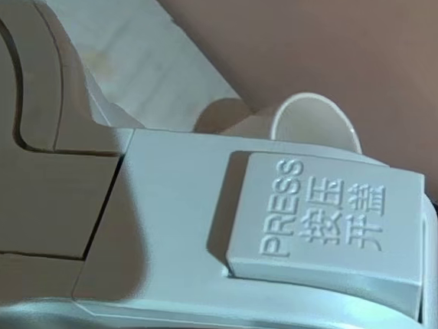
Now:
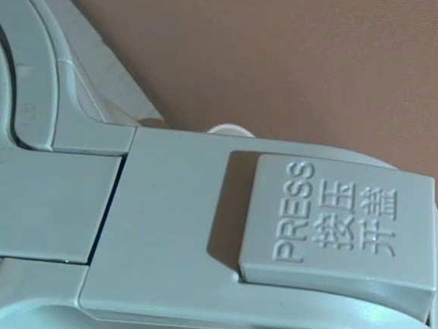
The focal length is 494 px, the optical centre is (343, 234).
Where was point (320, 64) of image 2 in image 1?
[404, 13]
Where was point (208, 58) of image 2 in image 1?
[281, 25]
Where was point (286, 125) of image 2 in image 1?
[369, 90]
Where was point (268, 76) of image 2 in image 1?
[346, 36]
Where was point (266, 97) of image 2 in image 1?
[346, 61]
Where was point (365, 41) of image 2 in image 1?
out of view
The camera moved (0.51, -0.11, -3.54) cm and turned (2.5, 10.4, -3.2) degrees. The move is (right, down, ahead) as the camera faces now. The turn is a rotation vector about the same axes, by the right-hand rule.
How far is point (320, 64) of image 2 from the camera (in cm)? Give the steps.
Same point in image 1: (404, 13)
Lens distortion: small
Without the rotation = (404, 13) rotated by (-2.5, -10.4, 3.2) degrees = (325, 41)
Parallax in y = 41 - 64 = -23 px
Pixels from centre = 41 - 234 = -193 px
Depth = (focal length · move down - pixels from centre · move ahead) / parallax = (494 · (-0.11) - (-193) · (-3.54)) / (-23) = (-54.34 - 683.22) / (-23) = -737.56 / (-23) = 32.1 cm
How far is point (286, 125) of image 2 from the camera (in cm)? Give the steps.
Same point in image 1: (369, 90)
Lens distortion: small
Without the rotation = (369, 90) rotated by (-2.5, -10.4, 3.2) degrees = (287, 112)
Parallax in y = 112 - 125 = -13 px
Pixels from centre = 112 - 234 = -122 px
Depth = (focal length · move down - pixels from centre · move ahead) / parallax = (494 · (-0.11) - (-122) · (-3.54)) / (-13) = (-54.34 - 431.88) / (-13) = -486.22 / (-13) = 37.4 cm
